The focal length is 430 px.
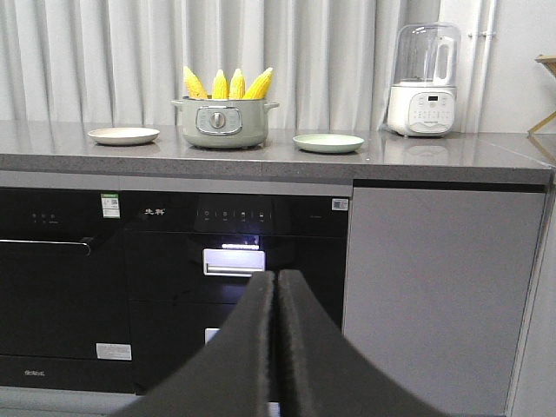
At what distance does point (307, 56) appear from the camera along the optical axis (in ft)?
5.24

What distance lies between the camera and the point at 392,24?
1532mm

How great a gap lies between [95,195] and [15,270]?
1.067ft

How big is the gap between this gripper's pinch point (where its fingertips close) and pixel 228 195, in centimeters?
98.0

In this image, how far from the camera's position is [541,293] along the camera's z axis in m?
1.07

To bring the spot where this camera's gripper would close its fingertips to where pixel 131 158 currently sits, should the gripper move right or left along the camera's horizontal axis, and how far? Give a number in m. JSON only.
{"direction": "left", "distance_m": 0.362}

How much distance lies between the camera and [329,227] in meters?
1.10

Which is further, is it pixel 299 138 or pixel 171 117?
pixel 171 117

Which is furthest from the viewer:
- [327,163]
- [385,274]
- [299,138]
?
[299,138]

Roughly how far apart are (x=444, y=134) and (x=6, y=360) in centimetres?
151.3

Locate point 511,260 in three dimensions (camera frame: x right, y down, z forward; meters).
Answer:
(0.584, 0.165, 1.092)

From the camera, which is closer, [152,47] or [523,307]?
[523,307]

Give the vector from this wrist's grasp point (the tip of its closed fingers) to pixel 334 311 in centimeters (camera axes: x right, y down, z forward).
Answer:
(15.1, 28.7, 104.9)

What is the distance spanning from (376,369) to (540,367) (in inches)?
48.73

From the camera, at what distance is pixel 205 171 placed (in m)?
1.06

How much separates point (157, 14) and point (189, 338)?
44.58 inches

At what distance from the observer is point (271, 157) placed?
3.572ft

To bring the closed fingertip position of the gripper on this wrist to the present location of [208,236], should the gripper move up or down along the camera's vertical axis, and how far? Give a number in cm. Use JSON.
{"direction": "down", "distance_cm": 8.0}

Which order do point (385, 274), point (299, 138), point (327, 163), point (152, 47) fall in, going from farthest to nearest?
point (152, 47) > point (299, 138) > point (385, 274) > point (327, 163)

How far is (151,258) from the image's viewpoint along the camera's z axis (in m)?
1.15

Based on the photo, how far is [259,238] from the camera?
1.12m

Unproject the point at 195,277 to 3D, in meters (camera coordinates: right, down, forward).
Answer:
(-0.222, 0.224, 1.162)

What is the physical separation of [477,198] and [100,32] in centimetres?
140.7

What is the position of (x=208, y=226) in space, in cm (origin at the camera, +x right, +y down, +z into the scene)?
(-18.0, 8.2, 111.8)

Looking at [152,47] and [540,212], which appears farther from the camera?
[152,47]

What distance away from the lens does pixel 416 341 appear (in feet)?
3.86

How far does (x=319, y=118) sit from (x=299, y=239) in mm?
662
